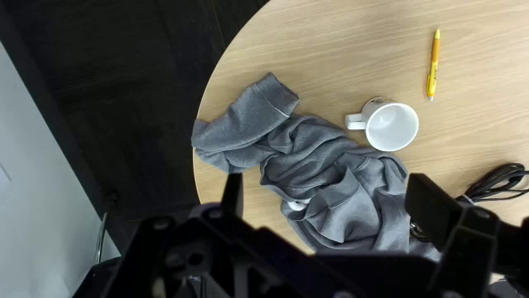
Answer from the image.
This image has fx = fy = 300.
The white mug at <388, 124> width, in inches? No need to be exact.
The white mug at <388, 124>: about 4 in.
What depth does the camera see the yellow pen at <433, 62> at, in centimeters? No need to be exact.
59 cm, roughly.
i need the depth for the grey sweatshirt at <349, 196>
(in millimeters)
Roughly 619 mm.
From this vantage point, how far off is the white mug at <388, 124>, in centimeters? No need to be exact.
Estimated at 62 cm.
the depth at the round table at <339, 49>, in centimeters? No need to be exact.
The depth is 59 cm.
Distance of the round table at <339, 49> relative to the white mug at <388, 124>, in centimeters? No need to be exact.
Roughly 18 cm.
